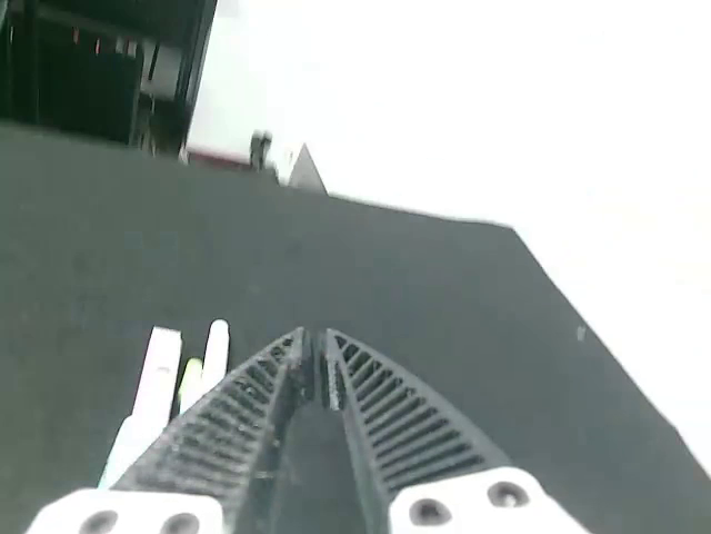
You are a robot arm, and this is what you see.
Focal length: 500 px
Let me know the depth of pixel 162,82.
about 1.680 m

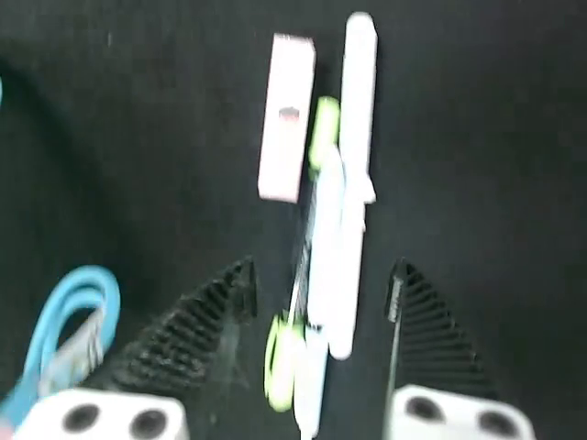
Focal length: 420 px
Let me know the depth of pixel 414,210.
about 0.190 m

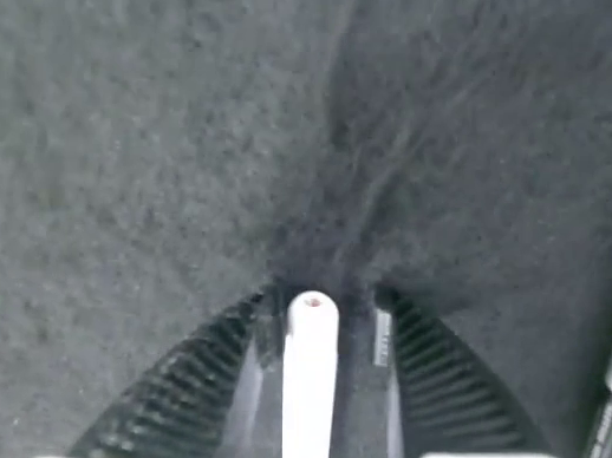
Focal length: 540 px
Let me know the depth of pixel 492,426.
about 0.086 m

